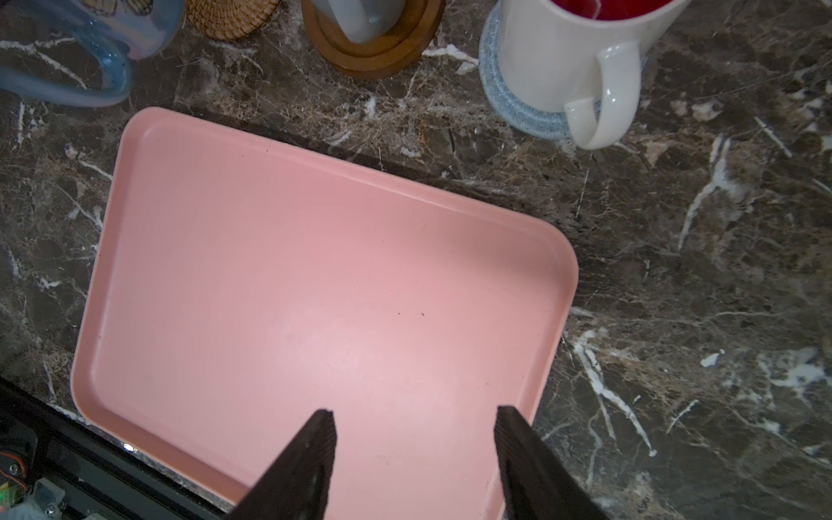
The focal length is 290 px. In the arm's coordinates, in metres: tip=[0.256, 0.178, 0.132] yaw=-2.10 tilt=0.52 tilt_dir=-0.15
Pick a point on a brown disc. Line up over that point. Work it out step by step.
Brown disc: at (374, 59)
Where the gripper would land: (446, 335)
Error right in the image ≈ -0.051 m
Error up in the image ≈ 0.189 m
Image right, in the arm's axes = (cos(yaw), sin(yaw)) = (cos(-2.10), sin(-2.10)) = (-0.505, -0.863)
Image up, in the arm's axes = (-sin(yaw), cos(yaw)) = (0.863, -0.505)
Move = error right × image right + error up × image up = -0.051 × (-0.505, -0.863) + 0.189 × (0.863, -0.505) = (0.189, -0.051) m
Goal = tip + move = (0.256, 0.178) + (0.189, -0.051) = (0.445, 0.127) m
Length of the move = √(0.189² + (-0.051)²) = 0.196 m
Lined up before moving (within 0.02 m)? 0.196 ≥ 0.02, so no
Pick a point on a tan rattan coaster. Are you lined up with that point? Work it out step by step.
Tan rattan coaster: at (230, 17)
Where the gripper would land: (446, 335)
Error right in the image ≈ -0.178 m
Error up in the image ≈ 0.240 m
Image right, in the arm's axes = (cos(yaw), sin(yaw)) = (cos(-2.10), sin(-2.10)) = (-0.505, -0.863)
Image up, in the arm's axes = (-sin(yaw), cos(yaw)) = (0.863, -0.505)
Move = error right × image right + error up × image up = -0.178 × (-0.505, -0.863) + 0.240 × (0.863, -0.505) = (0.297, 0.032) m
Goal = tip + move = (0.256, 0.178) + (0.297, 0.032) = (0.553, 0.210) m
Length of the move = √(0.297² + 0.032²) = 0.299 m
Lined up (within 0.02 m)? 0.299 ≥ 0.02, so no
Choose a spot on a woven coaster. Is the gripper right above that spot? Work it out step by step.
Woven coaster: at (518, 107)
Where the gripper would land: (446, 335)
Error right in the image ≈ 0.050 m
Error up in the image ≈ 0.148 m
Image right, in the arm's axes = (cos(yaw), sin(yaw)) = (cos(-2.10), sin(-2.10)) = (-0.505, -0.863)
Image up, in the arm's axes = (-sin(yaw), cos(yaw)) = (0.863, -0.505)
Move = error right × image right + error up × image up = 0.050 × (-0.505, -0.863) + 0.148 × (0.863, -0.505) = (0.102, -0.118) m
Goal = tip + move = (0.256, 0.178) + (0.102, -0.118) = (0.358, 0.060) m
Length of the move = √(0.102² + (-0.118)²) = 0.156 m
Lined up (within 0.02 m)? 0.156 ≥ 0.02, so no
